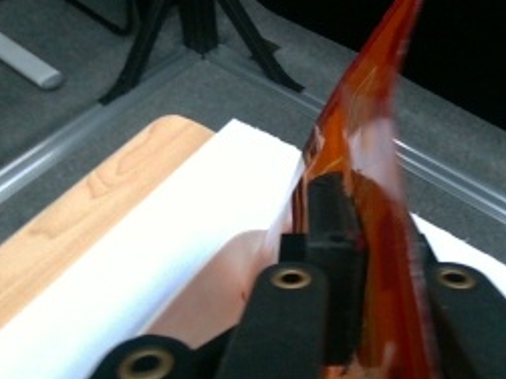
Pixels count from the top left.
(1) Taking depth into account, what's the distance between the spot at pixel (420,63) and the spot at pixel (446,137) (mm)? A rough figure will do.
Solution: 232mm
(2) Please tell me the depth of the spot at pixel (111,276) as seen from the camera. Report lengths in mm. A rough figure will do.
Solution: 321mm
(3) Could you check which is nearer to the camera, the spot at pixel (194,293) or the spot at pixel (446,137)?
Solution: the spot at pixel (194,293)
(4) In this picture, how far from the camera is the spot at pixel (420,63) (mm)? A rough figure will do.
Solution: 1174mm
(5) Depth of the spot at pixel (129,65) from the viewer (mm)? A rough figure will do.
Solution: 1312mm
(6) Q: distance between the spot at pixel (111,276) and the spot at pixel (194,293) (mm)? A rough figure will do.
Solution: 65mm
